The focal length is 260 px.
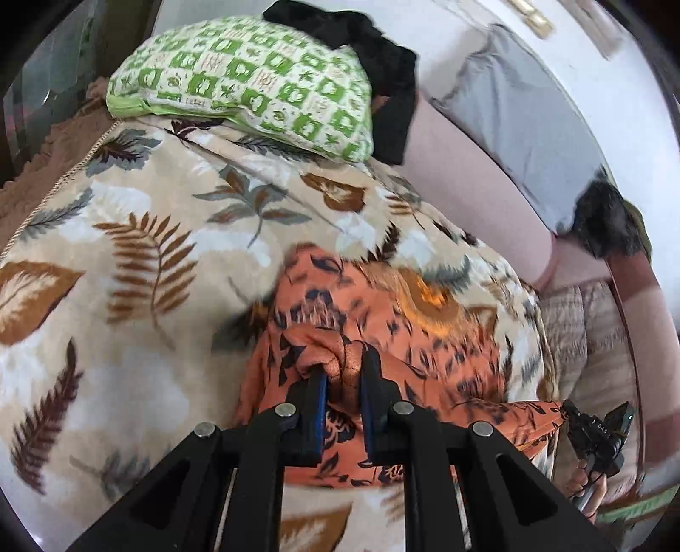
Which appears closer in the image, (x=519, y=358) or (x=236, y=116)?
(x=236, y=116)

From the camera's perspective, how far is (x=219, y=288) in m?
0.263

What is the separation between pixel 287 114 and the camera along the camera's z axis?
329 millimetres

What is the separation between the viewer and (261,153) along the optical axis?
363 mm

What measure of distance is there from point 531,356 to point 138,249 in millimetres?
875

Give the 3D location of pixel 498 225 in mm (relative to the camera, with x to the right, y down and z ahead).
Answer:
(433, -181, 594)

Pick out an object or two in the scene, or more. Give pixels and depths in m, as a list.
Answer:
- orange floral garment (425, 340): 0.366 m

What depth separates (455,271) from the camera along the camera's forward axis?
518 mm

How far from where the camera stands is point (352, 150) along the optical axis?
0.392 meters

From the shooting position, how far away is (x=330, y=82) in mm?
318

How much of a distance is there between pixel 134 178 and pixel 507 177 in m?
0.846

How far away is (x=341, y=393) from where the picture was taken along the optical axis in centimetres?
10.9

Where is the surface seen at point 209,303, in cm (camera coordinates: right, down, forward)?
(-13.6, 1.2, 25.0)

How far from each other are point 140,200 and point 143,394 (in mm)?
240

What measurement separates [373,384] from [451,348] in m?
0.346

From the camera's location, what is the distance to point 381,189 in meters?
0.497

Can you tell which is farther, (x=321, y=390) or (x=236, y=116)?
(x=236, y=116)

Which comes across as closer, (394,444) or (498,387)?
(394,444)
